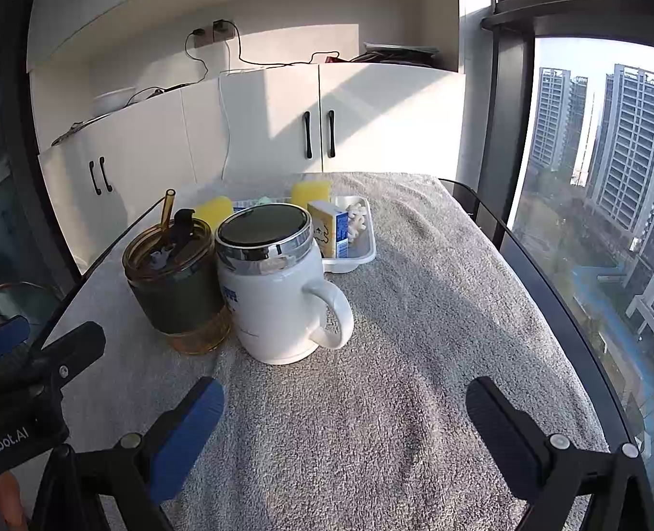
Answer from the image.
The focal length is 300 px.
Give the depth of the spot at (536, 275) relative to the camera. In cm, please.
About 35.2 cm from the camera.
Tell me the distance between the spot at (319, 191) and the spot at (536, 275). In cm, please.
Approximately 35.1 cm.
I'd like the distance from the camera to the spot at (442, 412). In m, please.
Estimated at 0.201 m.
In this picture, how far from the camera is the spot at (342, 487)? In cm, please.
Somewhere near 16.0 cm.
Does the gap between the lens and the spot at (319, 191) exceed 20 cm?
yes
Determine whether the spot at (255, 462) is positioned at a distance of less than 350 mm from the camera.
yes
